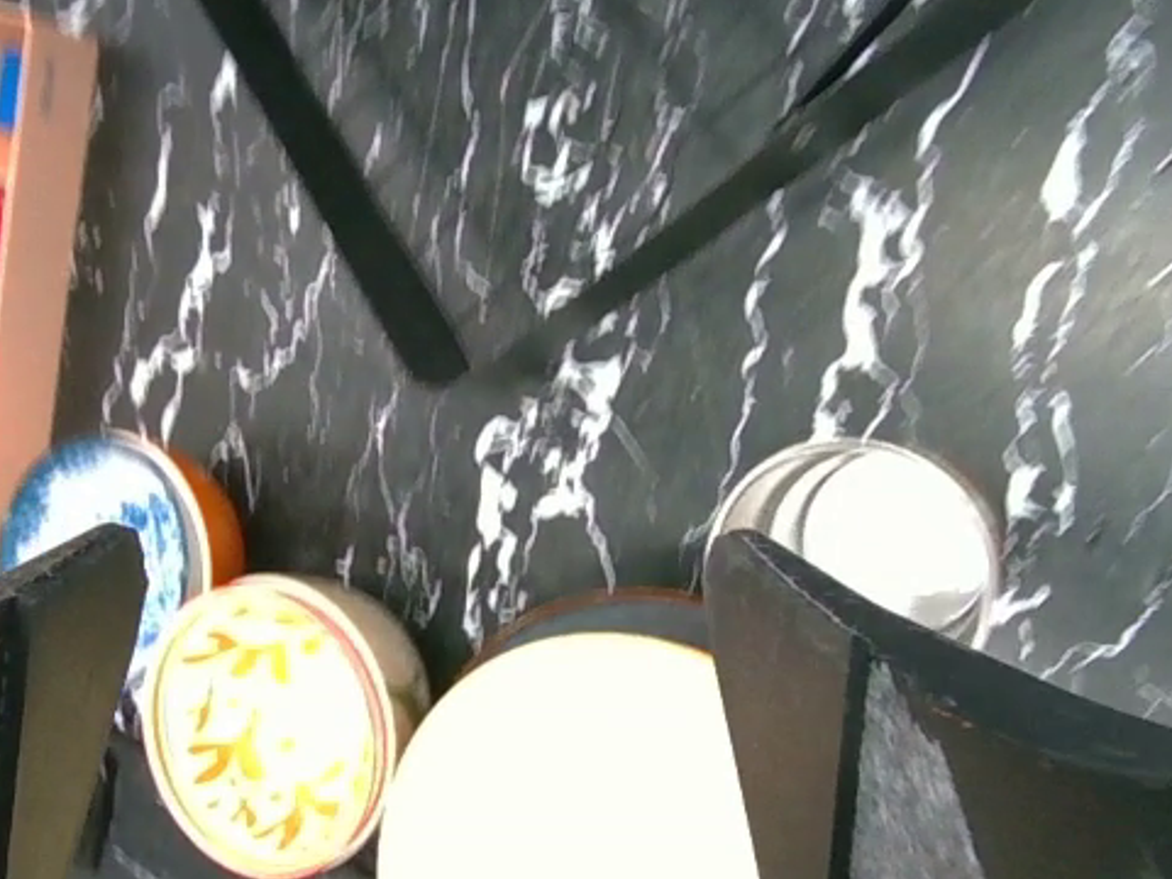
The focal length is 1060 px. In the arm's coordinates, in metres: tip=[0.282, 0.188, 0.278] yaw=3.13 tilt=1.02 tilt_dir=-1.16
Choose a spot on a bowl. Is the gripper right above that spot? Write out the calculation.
Bowl: pixel (286, 682)
Spot straight below the gripper: (847, 486)
Error right in the image ≈ -0.231 m
Error up in the image ≈ -0.088 m
Image right, in the arm's axes = (cos(yaw), sin(yaw)) = (cos(3.13), sin(3.13)) = (-1.000, 0.012)
Image up, in the arm's axes = (-sin(yaw), cos(yaw)) = (-0.012, -1.000)
Move = error right * image right + error up * image up = -0.231 * (-1.000, 0.012) + (-0.088) * (-0.012, -1.000) = (0.232, 0.085) m
Target = tip + move = (0.282, 0.188) + (0.232, 0.085) = (0.514, 0.273) m
Length of the move = sqrt(0.232^2 + 0.085^2) = 0.247 m
Lined up (within 0.02 m)? 0.247 >= 0.02, so no
